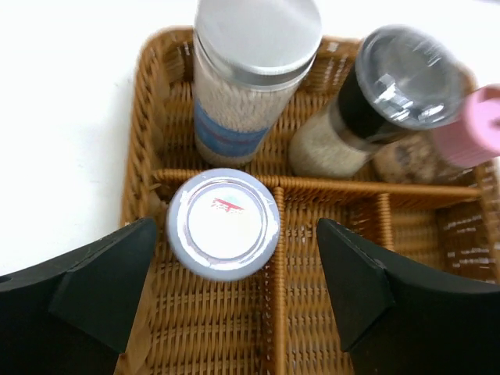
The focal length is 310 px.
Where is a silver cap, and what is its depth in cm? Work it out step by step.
Pixel: (223, 216)
Edge pixels: (166, 224), (279, 224)
Apparent size = 279 - 166 = 113 px
Real size ≈ 6.1 cm
Distance from the camera = focal length * real size / apparent size = 310 * 6.1 / 113 = 16.7 cm
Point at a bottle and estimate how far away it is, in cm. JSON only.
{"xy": [401, 89], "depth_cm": 15.8}
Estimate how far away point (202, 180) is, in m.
0.168
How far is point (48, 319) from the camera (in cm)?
7.3
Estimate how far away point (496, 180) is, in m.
0.248
